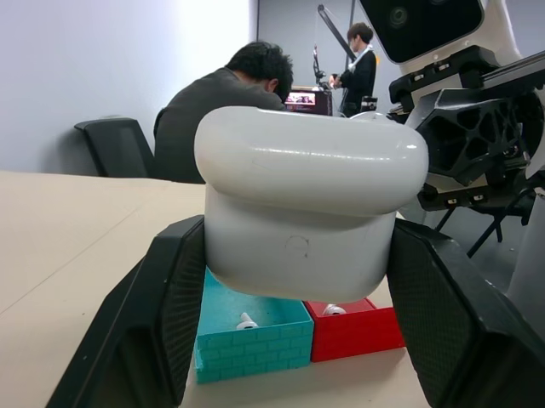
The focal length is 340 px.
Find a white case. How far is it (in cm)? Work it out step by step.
Pixel: (298, 212)
Edge pixels: (205, 197), (394, 215)
Size in pixels = sqrt((394 - 205)^2 + (215 - 197)^2) = 190 px
Real size ≈ 4.9 cm
Depth = focal length * real size / size in pixels = 340 * 4.9 / 190 = 8.8 cm
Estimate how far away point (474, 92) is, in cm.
11.5
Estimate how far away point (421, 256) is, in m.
0.077
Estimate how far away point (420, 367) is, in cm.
7.4
